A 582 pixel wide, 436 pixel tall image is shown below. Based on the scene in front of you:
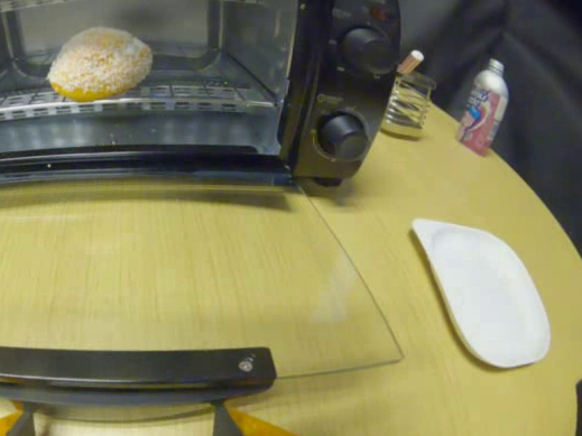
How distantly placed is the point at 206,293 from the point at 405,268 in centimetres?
16.0

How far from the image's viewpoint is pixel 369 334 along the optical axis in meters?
0.214

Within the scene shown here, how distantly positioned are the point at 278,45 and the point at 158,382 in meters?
0.250

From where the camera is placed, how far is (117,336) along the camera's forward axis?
155mm

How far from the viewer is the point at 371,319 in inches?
8.80

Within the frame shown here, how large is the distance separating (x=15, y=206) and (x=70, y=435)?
182 mm

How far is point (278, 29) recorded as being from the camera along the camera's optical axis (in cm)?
23.7

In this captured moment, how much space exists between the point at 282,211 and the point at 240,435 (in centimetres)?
19.5

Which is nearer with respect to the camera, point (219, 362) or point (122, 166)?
point (219, 362)

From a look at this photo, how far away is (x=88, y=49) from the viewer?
0.175 meters

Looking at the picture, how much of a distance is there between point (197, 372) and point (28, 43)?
1.412ft

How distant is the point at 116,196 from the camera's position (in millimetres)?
237

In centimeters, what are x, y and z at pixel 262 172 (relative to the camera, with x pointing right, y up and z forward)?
(-1.9, 3.7, 26.4)

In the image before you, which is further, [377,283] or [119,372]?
[377,283]

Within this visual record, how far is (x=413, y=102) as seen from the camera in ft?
1.552

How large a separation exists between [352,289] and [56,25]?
42.3 cm

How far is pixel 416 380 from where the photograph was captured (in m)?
0.200

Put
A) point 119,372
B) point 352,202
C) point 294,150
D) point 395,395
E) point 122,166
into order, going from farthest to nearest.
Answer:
point 352,202
point 294,150
point 122,166
point 395,395
point 119,372

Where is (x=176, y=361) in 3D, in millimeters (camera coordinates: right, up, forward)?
(-39, -61, 121)

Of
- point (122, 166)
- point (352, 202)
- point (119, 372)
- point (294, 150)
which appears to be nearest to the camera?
point (119, 372)

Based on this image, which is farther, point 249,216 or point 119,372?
point 249,216

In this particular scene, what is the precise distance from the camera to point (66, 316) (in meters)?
0.152

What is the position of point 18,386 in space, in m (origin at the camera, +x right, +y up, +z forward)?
(-0.097, -0.073, 0.095)
